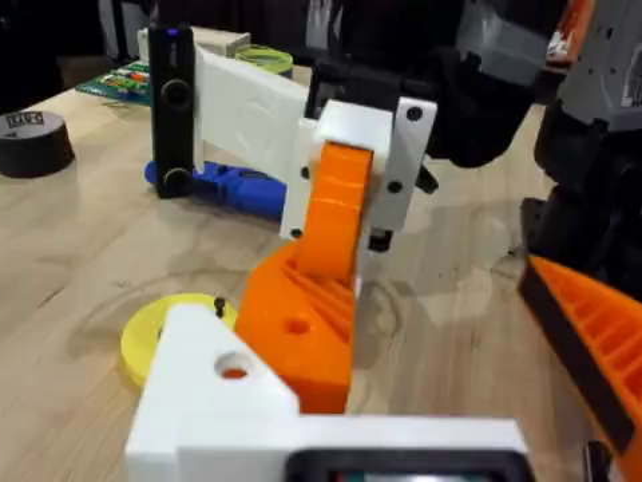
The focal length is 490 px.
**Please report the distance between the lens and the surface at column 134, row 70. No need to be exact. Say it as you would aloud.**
thirty-four inches

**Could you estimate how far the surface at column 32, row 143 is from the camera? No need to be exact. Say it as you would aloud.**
twenty-one inches

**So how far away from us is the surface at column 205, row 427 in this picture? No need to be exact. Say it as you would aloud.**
four inches

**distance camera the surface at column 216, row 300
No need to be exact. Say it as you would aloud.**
fifteen inches

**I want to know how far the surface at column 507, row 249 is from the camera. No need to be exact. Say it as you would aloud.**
twenty inches

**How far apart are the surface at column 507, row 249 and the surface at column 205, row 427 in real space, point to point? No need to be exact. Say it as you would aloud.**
eighteen inches

